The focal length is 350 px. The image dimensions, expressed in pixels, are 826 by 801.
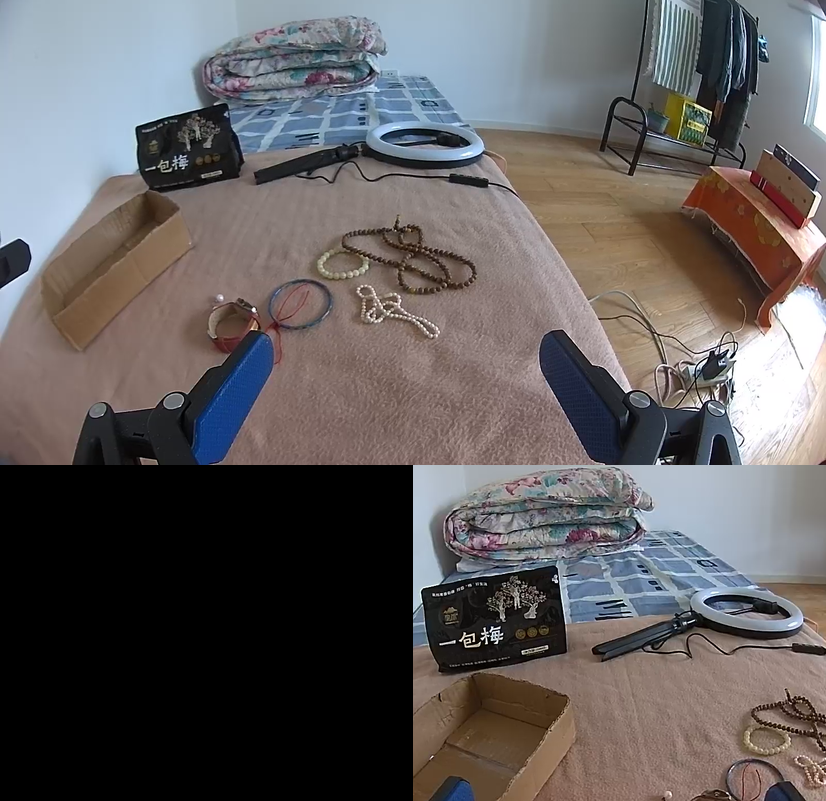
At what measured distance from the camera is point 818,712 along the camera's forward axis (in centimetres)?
43.4

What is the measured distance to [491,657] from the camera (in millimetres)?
562

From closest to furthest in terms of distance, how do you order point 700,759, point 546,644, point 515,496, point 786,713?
1. point 700,759
2. point 786,713
3. point 546,644
4. point 515,496

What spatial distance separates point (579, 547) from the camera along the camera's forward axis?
48.78 inches

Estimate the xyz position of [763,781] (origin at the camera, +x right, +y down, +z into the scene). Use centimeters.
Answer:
(16.0, 15.9, 33.6)

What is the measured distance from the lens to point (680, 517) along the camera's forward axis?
5.630 ft

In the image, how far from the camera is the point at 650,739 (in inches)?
16.10

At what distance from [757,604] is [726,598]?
3.41 inches

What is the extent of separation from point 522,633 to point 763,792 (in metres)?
0.434

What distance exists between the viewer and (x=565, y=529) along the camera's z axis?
3.967 ft

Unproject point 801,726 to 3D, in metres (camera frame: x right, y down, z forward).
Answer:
(0.245, 0.118, 0.412)

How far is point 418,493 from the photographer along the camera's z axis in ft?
3.158

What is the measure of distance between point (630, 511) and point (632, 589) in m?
0.423

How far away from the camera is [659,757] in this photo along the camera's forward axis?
0.383m

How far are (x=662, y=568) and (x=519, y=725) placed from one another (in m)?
0.782

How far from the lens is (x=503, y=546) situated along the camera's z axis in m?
1.164

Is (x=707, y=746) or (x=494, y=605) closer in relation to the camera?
(x=707, y=746)

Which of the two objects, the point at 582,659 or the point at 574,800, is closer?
the point at 574,800

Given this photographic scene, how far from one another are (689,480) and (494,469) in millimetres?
947

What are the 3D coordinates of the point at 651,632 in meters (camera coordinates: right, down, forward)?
(0.056, -0.002, 0.621)

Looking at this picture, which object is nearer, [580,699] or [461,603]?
[580,699]

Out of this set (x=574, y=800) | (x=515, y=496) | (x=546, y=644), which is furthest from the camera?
(x=515, y=496)

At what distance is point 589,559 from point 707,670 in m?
0.773
